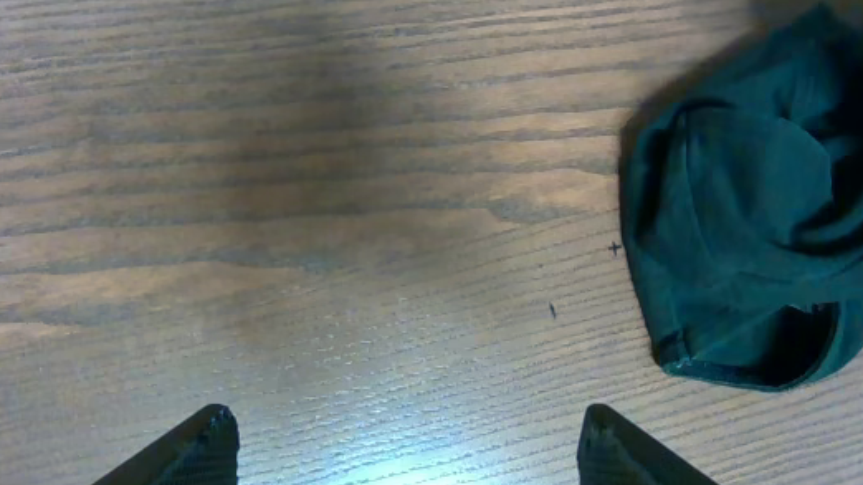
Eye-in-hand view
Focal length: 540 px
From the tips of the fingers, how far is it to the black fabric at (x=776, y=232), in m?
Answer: The distance separating the black fabric at (x=776, y=232) from the fingertips is 0.181m.
